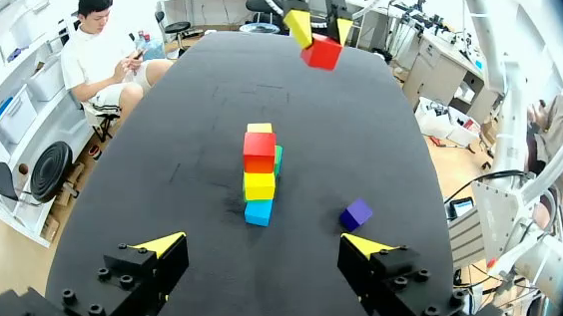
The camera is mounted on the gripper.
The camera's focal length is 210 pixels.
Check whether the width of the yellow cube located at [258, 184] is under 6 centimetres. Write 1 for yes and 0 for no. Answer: 1
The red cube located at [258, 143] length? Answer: 4 centimetres.
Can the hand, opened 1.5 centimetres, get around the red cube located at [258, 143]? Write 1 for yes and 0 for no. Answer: 0
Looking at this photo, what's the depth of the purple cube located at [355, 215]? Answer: 25 centimetres.
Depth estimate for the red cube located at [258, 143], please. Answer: 21 centimetres.
